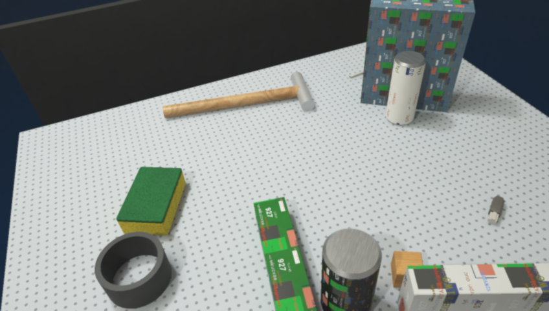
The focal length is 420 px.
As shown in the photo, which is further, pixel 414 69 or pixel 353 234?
pixel 414 69

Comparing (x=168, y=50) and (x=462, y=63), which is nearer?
(x=462, y=63)

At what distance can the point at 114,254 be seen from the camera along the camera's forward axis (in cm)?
58.8

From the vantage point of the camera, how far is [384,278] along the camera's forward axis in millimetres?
570

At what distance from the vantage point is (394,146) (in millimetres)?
757

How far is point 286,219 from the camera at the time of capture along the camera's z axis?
60.6 centimetres

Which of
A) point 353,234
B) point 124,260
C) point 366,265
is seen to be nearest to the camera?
point 366,265

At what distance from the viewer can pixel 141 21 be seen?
1008mm

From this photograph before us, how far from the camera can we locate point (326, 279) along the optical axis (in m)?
0.476

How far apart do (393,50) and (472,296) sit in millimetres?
459

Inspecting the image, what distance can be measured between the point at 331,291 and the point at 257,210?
0.186 meters

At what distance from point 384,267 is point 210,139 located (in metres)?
0.402

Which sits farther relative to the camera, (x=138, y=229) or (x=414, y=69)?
(x=414, y=69)

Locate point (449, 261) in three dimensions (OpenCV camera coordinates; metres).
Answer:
(0.245, 0.148, 0.582)

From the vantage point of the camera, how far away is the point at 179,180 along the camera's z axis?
27.10 inches

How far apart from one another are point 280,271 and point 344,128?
35.1 centimetres

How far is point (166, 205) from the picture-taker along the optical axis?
640 mm

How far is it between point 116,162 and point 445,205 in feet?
1.897

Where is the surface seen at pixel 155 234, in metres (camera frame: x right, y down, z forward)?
(-0.185, 0.122, 0.642)

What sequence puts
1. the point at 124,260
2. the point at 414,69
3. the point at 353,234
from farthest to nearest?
the point at 414,69 → the point at 124,260 → the point at 353,234

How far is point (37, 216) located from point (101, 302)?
0.729ft

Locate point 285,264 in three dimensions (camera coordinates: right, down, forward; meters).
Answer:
(0.015, 0.144, 0.553)

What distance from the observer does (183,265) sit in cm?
60.3
